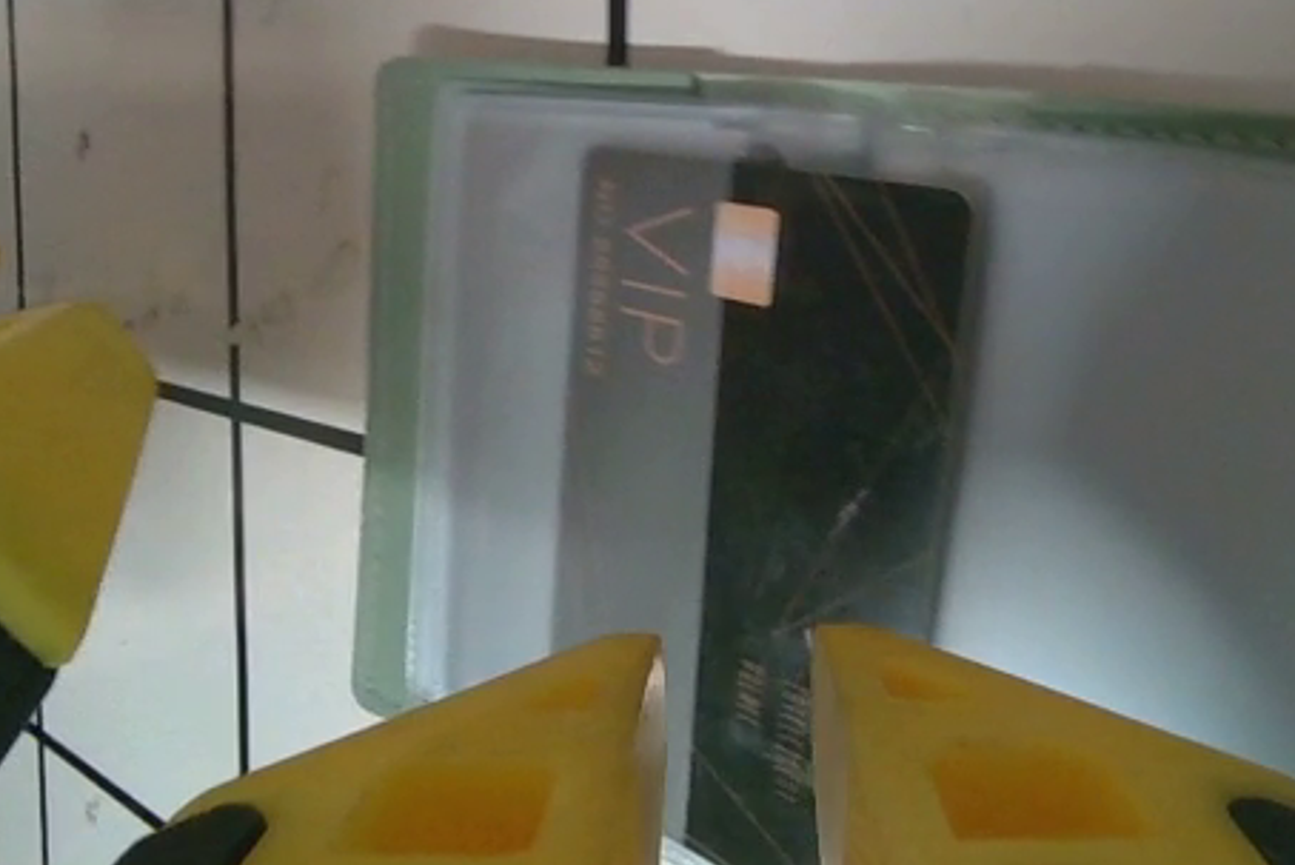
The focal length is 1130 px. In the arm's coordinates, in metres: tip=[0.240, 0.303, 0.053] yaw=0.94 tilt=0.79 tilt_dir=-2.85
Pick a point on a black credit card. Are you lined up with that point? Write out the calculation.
Black credit card: at (800, 435)
Going straight down, the gripper lands at: (932, 593)
Error right in the image ~ -0.015 m
Error up in the image ~ 0.015 m
Image right, in the arm's axes = (cos(yaw), sin(yaw)) = (cos(0.94), sin(0.94)) = (0.590, 0.808)
Image up, in the arm's axes = (-sin(yaw), cos(yaw)) = (-0.808, 0.590)
Move = error right * image right + error up * image up = -0.015 * (0.590, 0.808) + 0.015 * (-0.808, 0.590) = (-0.021, -0.003) m
Goal = tip + move = (0.240, 0.303) + (-0.021, -0.003) = (0.219, 0.300) m
Length of the move = sqrt((-0.021)**2 + (-0.003)**2) = 0.021 m
Lined up (within 0.02 m)? 0.021 >= 0.02, so no
